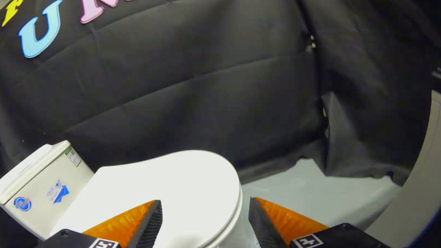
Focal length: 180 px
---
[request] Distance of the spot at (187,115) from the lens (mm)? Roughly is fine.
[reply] 751 mm
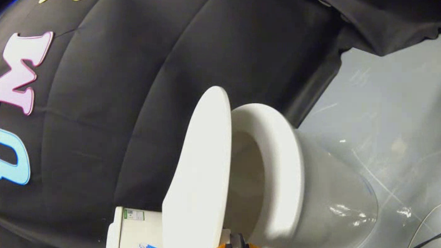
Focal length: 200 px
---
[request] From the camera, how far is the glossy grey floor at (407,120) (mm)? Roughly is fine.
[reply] 495 mm
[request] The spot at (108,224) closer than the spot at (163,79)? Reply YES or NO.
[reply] NO
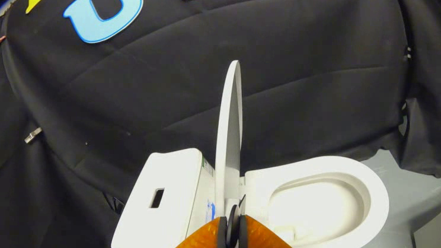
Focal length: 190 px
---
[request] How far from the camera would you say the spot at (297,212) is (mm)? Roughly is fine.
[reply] 621 mm
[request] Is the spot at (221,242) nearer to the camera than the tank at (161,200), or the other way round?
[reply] the spot at (221,242)
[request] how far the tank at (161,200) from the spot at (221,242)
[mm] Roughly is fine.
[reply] 384 mm
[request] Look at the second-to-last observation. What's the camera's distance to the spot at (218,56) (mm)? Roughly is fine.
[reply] 722 mm
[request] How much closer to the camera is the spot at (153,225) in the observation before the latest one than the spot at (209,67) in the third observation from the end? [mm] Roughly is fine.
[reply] 164 mm
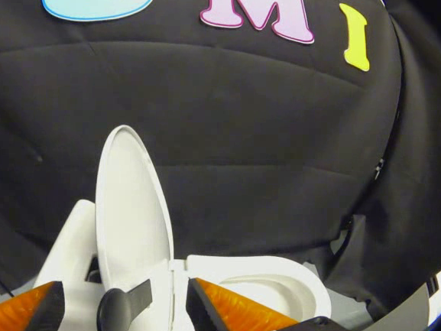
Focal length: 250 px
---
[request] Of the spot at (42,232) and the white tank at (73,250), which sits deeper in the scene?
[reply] the spot at (42,232)
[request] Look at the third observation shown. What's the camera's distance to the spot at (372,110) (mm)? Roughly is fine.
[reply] 753 mm
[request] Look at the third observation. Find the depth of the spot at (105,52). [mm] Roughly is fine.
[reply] 600 mm
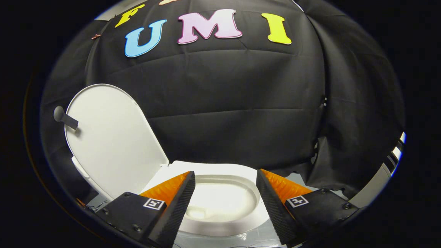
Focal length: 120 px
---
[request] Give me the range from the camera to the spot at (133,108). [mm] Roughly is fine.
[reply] 427 mm
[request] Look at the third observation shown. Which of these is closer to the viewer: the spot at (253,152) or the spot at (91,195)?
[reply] the spot at (253,152)
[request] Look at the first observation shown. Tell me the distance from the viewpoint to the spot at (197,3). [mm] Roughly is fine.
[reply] 544 mm
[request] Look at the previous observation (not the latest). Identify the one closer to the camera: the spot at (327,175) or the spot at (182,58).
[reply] the spot at (182,58)
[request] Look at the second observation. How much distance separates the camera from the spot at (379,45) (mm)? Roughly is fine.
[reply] 680 mm
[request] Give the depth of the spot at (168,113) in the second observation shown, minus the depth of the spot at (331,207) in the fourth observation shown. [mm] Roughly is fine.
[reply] -328 mm
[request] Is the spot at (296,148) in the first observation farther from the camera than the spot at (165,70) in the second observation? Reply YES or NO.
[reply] YES
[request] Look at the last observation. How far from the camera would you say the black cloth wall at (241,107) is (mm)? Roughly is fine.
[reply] 690 mm
